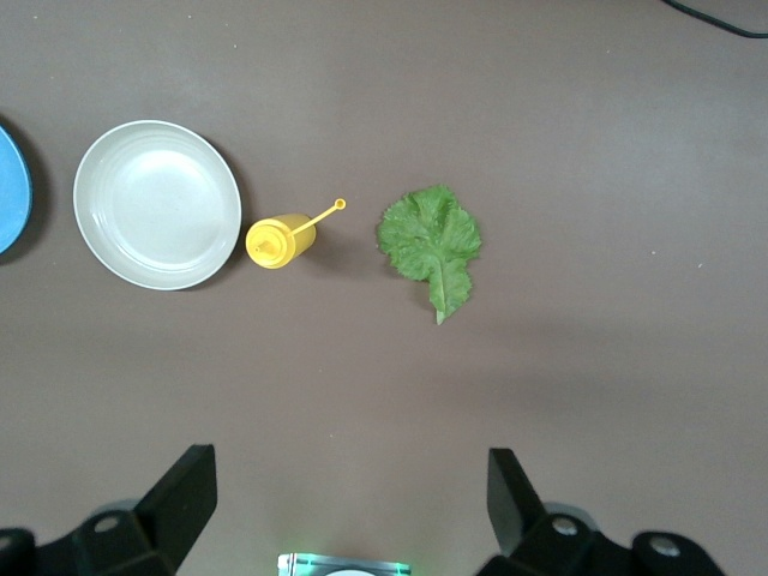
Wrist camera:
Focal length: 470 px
To center the green lettuce leaf @ 427,234 on the gripper's axis, what sideways and vertical motion is required in m? Just the number. Count right and down as positive.
(0.064, -0.080)

my fingertips and the yellow squeeze bottle @ 276,239, less than 0.4 metres apart? Yes or no?
yes

how far ahead of the gripper tips is the green lettuce leaf @ 427,234 along its axis
Report lengths in m. Just the number.
0.415

